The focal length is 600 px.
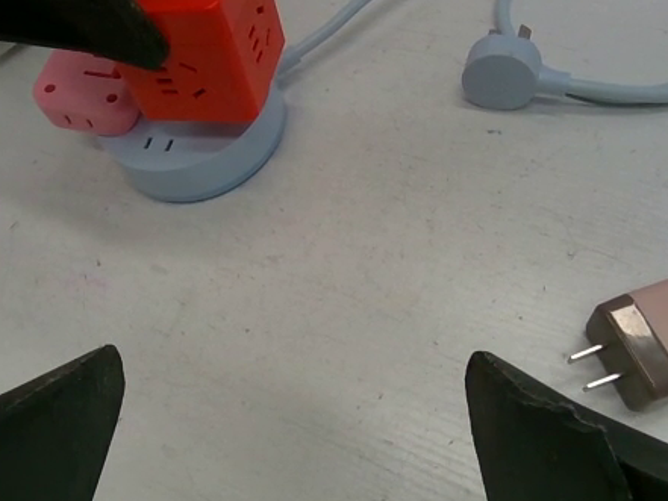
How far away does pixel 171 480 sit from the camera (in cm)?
24.8

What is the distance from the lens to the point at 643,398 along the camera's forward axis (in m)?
0.22

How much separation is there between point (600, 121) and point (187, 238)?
0.710ft

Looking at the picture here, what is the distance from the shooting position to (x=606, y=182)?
28.4 centimetres

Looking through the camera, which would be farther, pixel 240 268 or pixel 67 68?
pixel 67 68

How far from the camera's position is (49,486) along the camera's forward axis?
0.11 meters

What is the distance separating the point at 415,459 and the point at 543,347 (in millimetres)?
72

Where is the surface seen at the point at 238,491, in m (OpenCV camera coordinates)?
(-0.040, 0.101, 0.241)

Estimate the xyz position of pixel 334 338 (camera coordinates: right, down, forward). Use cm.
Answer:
(0.0, 4.0, 26.8)

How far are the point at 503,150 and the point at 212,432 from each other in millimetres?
195

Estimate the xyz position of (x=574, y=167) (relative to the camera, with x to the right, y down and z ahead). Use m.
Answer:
(0.115, -0.040, 0.291)

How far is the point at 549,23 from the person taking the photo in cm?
33.9

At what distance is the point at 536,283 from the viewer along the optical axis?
264 mm

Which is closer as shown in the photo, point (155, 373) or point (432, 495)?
point (432, 495)

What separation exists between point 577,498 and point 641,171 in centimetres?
23.6

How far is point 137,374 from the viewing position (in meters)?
0.28

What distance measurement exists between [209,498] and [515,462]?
0.554 feet

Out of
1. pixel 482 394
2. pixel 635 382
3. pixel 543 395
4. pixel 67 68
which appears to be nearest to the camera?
pixel 543 395

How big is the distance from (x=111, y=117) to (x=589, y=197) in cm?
23.7

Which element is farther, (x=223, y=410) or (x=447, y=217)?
(x=447, y=217)

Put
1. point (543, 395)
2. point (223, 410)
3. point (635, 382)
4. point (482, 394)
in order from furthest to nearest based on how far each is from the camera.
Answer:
point (223, 410), point (635, 382), point (482, 394), point (543, 395)

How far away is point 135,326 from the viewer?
290 mm

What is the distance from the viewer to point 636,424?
0.23 meters
